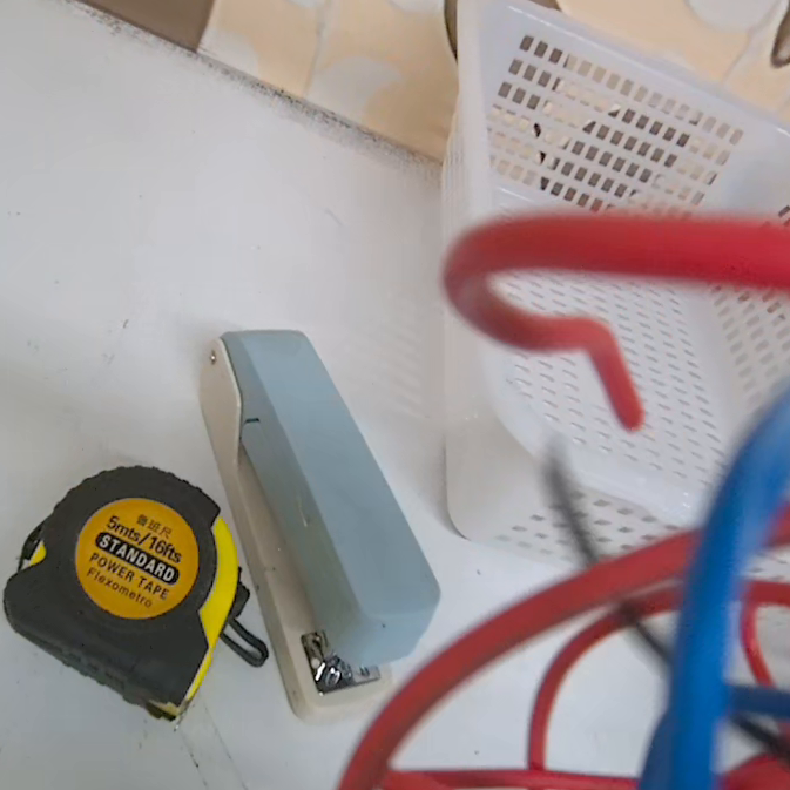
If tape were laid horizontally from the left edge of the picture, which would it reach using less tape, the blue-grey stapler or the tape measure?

the tape measure

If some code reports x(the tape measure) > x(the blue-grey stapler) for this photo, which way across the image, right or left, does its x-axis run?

left

